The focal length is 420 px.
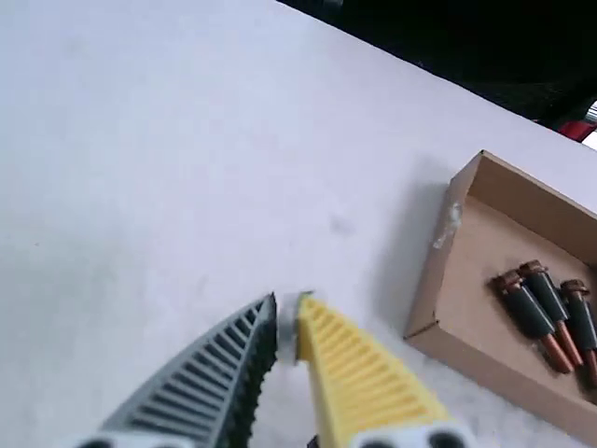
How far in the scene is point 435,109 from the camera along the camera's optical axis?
391 millimetres

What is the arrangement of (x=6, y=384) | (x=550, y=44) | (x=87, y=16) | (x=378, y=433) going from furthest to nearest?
(x=550, y=44) → (x=87, y=16) → (x=6, y=384) → (x=378, y=433)

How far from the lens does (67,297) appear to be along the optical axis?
8.81 inches

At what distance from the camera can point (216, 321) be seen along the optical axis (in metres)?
0.24

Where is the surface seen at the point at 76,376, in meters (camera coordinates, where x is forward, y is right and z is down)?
(0.207, -0.110, 0.074)

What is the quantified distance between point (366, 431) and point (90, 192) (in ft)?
0.76

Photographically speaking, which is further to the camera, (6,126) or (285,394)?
(6,126)

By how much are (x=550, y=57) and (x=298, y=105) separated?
1.375 feet

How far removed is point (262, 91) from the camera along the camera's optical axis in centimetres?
33.9

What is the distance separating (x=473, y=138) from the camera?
0.39 meters

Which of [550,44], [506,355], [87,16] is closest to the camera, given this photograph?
[506,355]

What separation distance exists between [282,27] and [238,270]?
245 mm

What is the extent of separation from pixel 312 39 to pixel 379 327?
0.27 meters

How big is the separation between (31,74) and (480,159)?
318 millimetres

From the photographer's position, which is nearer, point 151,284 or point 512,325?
point 151,284

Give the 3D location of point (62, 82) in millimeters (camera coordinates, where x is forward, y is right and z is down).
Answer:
(290, -162, -98)

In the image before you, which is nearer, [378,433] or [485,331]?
[378,433]

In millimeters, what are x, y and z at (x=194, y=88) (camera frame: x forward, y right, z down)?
(321, -80, -104)

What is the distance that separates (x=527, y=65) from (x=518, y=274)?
40.9cm

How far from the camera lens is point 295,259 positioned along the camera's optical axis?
0.27m

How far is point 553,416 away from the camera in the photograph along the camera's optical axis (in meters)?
0.26

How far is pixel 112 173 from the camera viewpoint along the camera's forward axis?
26.7 centimetres

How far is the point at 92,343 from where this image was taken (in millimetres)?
217
